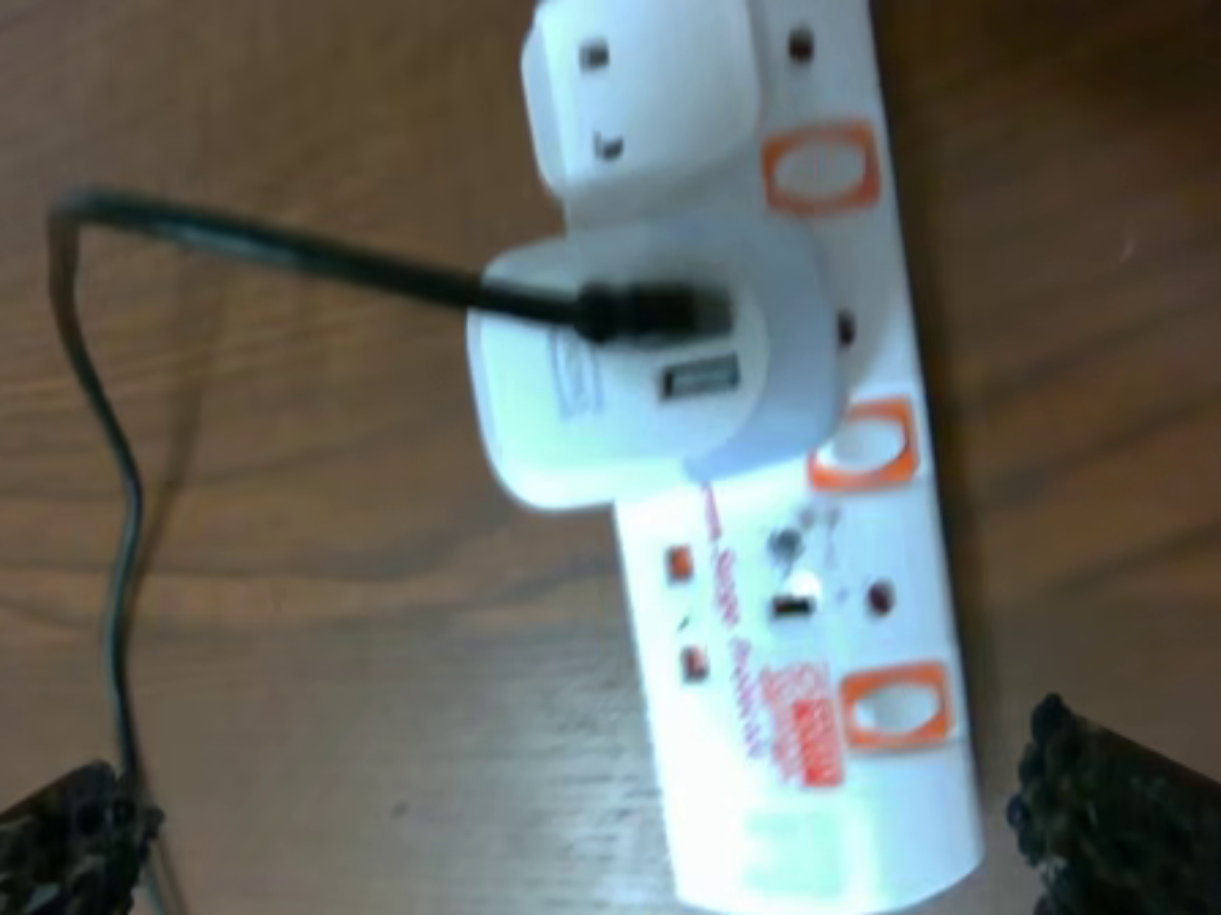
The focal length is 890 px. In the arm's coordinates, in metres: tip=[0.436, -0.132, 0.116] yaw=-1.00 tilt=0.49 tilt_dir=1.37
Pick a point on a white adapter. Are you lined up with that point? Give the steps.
White adapter: at (615, 421)
Where the gripper would land: (714, 609)
Gap right in the image ≈ -0.012 m
Gap up in the image ≈ 0.041 m
Image right, in the arm's axes = (cos(yaw), sin(yaw)) = (cos(-1.00), sin(-1.00)) = (0.540, -0.841)
Image up, in the arm's axes = (-sin(yaw), cos(yaw)) = (0.841, 0.540)
Move = gap right × image right + gap up × image up = -0.012 × (0.540, -0.841) + 0.041 × (0.841, 0.540) = (0.028, 0.032) m
Goal = tip + move = (0.436, -0.132) + (0.028, 0.032) = (0.464, -0.100) m
Distance to move = √(0.028² + 0.032²) = 0.043 m
Lined up (within 0.02 m)? 0.043 ≥ 0.02, so no
